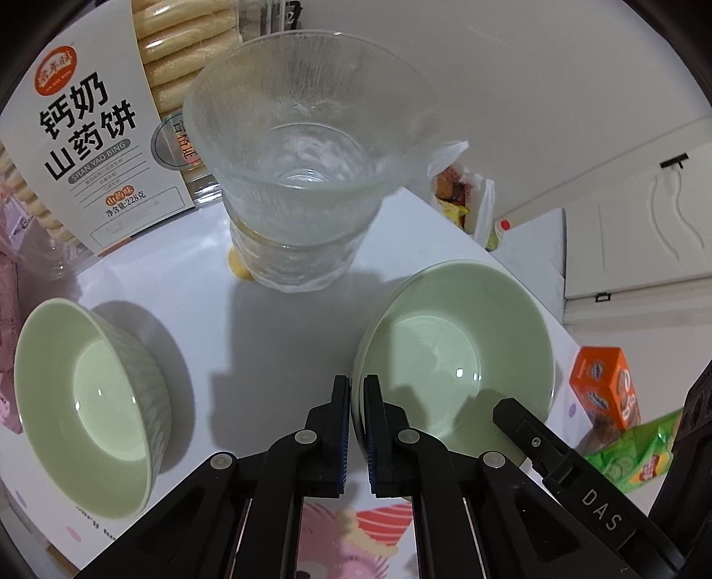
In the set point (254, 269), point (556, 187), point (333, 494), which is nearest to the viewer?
point (333, 494)

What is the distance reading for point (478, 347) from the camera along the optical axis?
0.164 m

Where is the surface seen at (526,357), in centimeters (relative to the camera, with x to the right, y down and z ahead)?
(9.9, 2.6, 13.9)

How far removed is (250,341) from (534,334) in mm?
157

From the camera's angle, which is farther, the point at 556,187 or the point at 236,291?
the point at 556,187

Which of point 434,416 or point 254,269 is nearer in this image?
point 254,269

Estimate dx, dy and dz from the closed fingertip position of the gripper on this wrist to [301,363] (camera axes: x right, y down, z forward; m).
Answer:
(-0.031, -0.007, 0.017)

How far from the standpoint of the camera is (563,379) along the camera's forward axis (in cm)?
20.6

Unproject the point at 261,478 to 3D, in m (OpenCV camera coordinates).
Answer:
(-0.025, 0.043, 0.060)

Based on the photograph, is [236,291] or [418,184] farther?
[418,184]

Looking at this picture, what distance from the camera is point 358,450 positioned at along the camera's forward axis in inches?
5.93

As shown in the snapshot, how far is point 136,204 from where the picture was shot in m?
0.106

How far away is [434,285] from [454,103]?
0.712 meters

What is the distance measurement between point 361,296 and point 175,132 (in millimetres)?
137

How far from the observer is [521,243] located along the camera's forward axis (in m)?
1.147

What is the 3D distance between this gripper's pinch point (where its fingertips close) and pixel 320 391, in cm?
2.9

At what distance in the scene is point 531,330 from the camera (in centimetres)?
13.2

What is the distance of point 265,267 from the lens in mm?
119

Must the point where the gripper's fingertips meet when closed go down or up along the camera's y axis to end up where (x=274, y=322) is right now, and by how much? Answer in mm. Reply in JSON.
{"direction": "up", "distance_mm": 30}

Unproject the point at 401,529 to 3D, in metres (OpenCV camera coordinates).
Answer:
(0.032, 0.157, 0.153)

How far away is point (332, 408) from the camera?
9.6cm

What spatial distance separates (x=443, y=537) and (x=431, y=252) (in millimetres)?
161

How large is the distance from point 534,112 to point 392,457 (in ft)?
2.515

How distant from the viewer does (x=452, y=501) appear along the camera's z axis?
0.052 m

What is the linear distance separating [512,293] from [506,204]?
851 millimetres

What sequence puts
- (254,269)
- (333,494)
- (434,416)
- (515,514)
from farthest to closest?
(434,416), (254,269), (333,494), (515,514)

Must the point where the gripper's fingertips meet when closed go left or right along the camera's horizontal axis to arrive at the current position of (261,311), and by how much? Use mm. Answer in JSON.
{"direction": "left", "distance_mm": 52}
